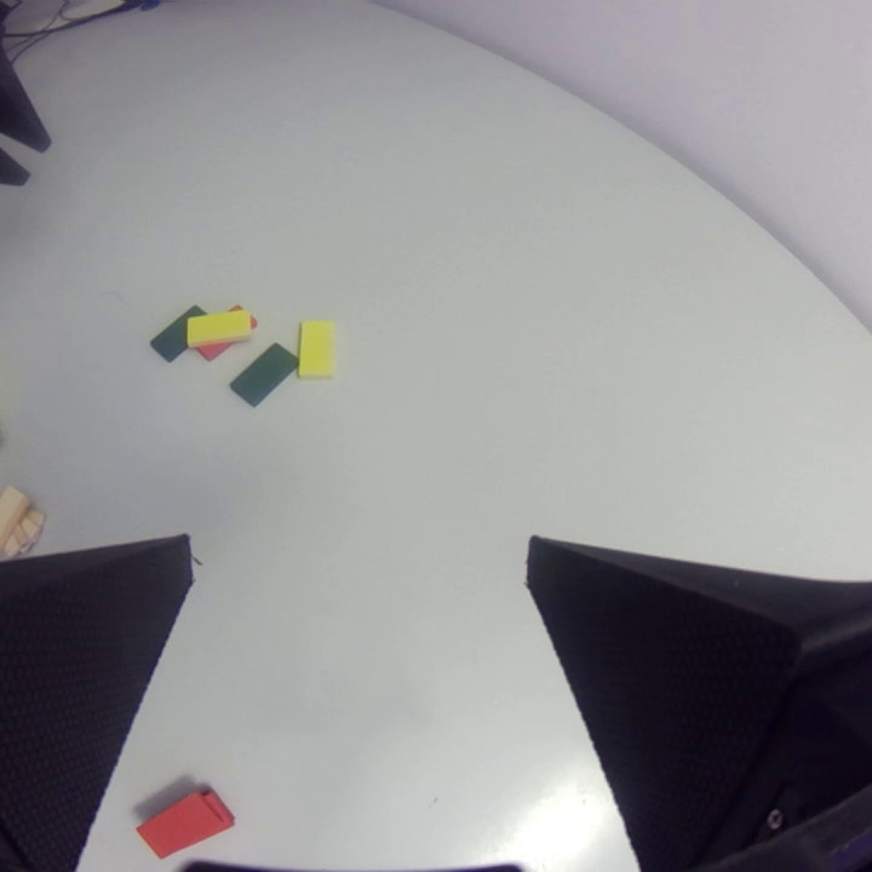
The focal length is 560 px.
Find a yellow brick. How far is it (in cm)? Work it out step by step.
Pixel: (218, 328)
Edge pixels: (187, 333), (251, 322)
Size in pixels = √((251 - 187)² + (333 - 322)²) = 65 px
True size ≈ 4.3 cm
Distance = focal length · true size / size in pixels = 560 · 4.3 / 65 = 37.0 cm
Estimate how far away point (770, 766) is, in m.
0.04
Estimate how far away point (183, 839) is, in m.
0.20
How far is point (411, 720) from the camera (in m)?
0.25
